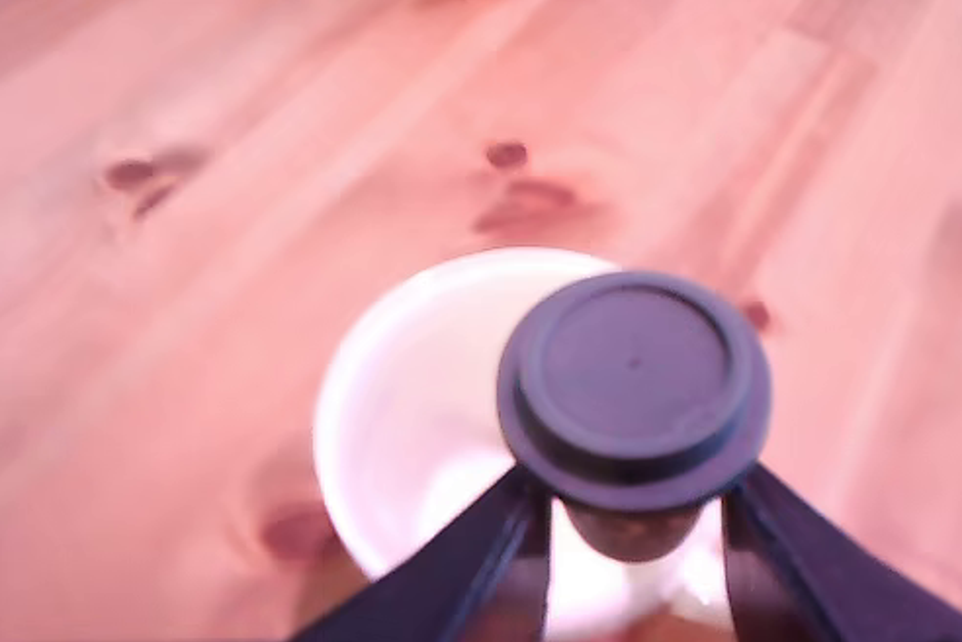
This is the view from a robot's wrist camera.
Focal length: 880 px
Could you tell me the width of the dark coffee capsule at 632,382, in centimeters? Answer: Around 3.3 centimeters, I'd say.
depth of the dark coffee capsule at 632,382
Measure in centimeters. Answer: I'd say 10.1 centimeters.
